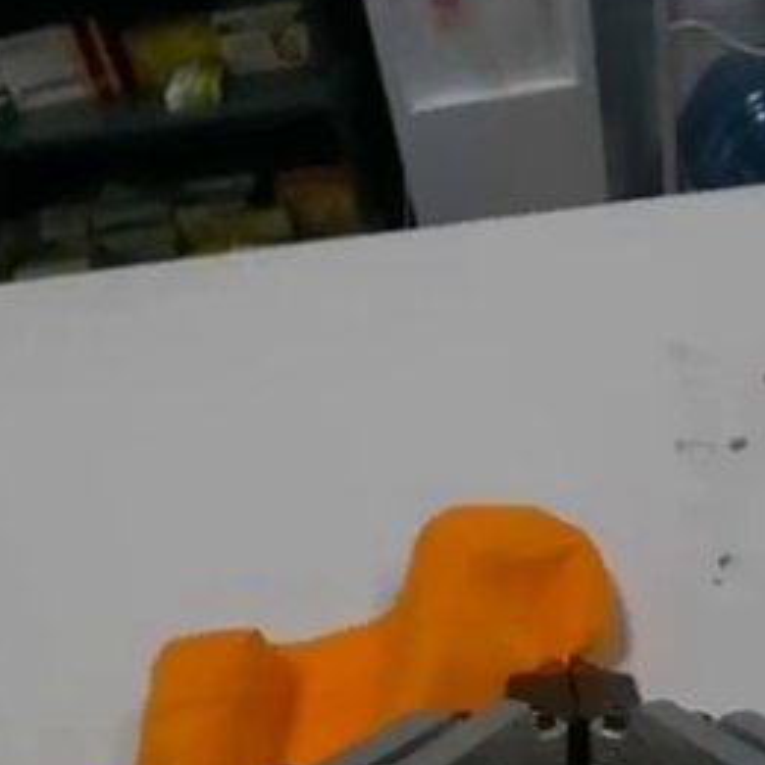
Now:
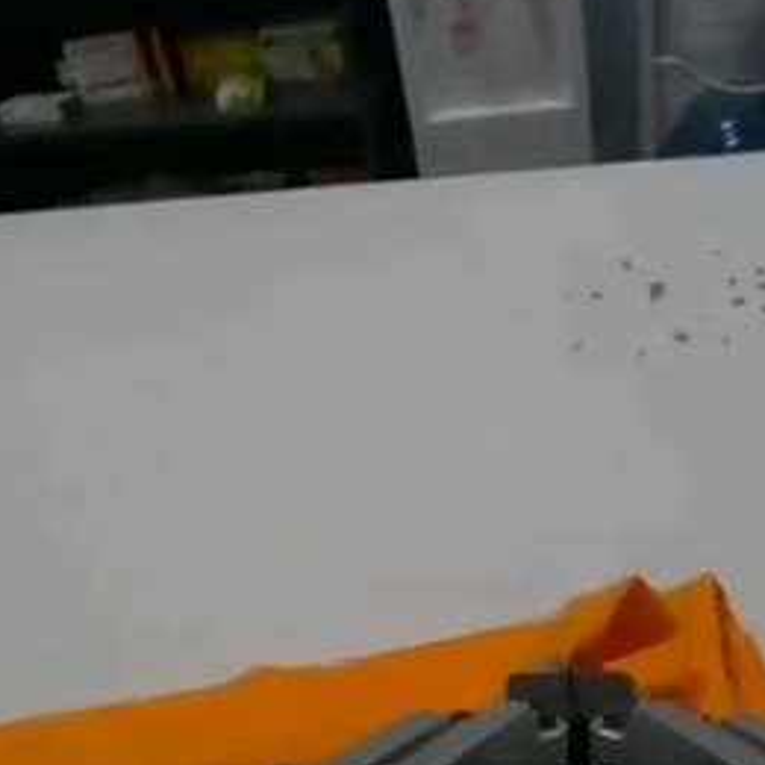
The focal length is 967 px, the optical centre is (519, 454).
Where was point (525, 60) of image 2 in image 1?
[520, 30]
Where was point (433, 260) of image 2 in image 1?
[450, 380]
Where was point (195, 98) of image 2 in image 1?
[145, 97]
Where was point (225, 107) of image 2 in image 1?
[177, 106]
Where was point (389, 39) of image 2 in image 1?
[362, 17]
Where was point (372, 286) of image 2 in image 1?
[352, 437]
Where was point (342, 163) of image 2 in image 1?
[317, 162]
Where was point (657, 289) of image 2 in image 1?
out of view
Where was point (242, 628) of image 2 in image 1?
out of view
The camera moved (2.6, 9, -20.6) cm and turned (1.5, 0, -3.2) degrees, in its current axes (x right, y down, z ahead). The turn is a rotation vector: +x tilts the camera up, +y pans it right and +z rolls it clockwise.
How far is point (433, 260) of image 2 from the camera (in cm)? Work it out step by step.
Match in image 1: (450, 380)
Lens distortion: small
Corrected for the turn = (450, 380) rotated by (-1.5, 0, 3.2) degrees = (454, 402)
Parallax in y = 402 − 260 = 142 px
Pixels from centre = 402 − 454 = -52 px
Depth = (focal length × move down − pixels from centre × move ahead) / parallax = (967 × 9 − (-52) × (-20.6)) / 142 = (8703 − 1071.2) / 142 = 7631.8 / 142 = 53.7 cm
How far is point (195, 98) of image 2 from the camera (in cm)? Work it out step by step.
Match in image 1: (145, 97)
Lens distortion: small
Corrected for the turn = (145, 97) rotated by (-1.5, 0, 3.2) degrees = (168, 105)
Parallax in x = 168 − 195 = -27 px
Pixels from centre = 168 − 519 = -351 px
Depth = (focal length × move right − pixels from centre × move ahead) / parallax = (967 × 2.6 − (-351) × (-20.6)) / (-27) = (2514.2 − 7230.6) / (-27) = -4716.4 / (-27) = 174.7 cm
